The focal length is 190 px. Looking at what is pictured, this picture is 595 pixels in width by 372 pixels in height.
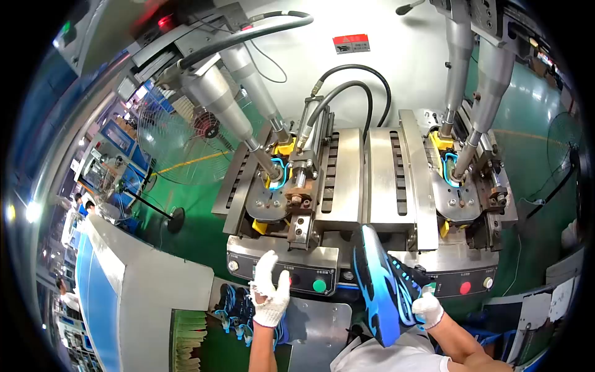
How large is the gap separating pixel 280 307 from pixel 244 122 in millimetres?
428

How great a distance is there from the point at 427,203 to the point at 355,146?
30.3 cm

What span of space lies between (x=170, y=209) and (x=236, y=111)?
2641 millimetres

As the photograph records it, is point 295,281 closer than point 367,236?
No

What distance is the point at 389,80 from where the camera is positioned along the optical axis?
1.946ft

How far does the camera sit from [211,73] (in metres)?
0.285

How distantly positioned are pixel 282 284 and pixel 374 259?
0.739ft

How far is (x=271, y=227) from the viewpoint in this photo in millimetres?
652

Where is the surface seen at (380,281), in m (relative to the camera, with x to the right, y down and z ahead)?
(0.121, 0.132, 0.250)

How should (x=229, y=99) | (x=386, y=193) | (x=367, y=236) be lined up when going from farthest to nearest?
(x=386, y=193) → (x=229, y=99) → (x=367, y=236)

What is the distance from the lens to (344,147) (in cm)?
61.7

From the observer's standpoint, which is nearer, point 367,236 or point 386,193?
point 367,236

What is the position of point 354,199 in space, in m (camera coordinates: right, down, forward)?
(0.149, 0.014, 0.521)

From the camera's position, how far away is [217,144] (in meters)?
0.969

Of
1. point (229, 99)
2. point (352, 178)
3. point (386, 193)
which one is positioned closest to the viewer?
point (229, 99)

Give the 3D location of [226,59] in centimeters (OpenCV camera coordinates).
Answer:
(-19.6, -35.3, 37.9)

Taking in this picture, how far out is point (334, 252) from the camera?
1.807 ft

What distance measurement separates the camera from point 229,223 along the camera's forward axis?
0.578 meters

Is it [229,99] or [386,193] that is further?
[386,193]

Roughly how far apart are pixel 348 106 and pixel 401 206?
499 millimetres

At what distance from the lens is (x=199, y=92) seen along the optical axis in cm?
30.5

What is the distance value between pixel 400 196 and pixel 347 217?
0.162m

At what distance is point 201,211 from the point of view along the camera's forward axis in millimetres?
2198
